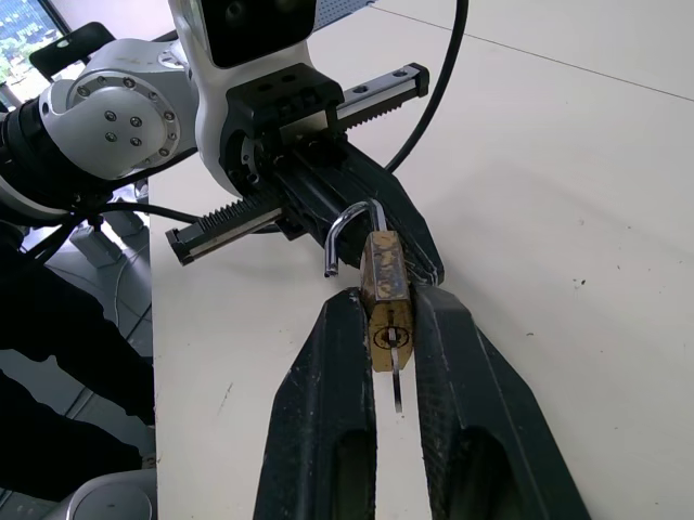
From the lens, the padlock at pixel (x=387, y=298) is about 9 cm away.
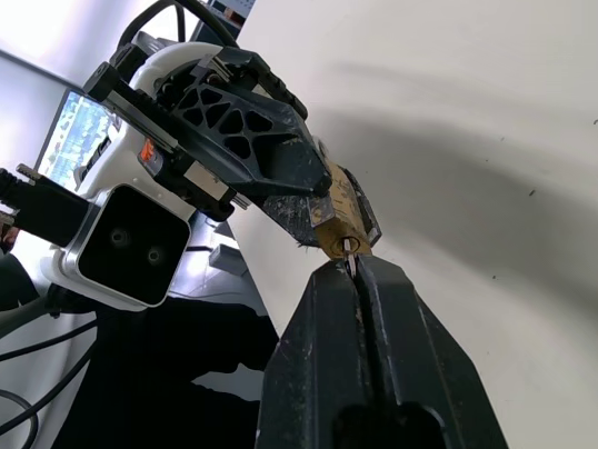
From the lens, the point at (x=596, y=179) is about 16 cm away.
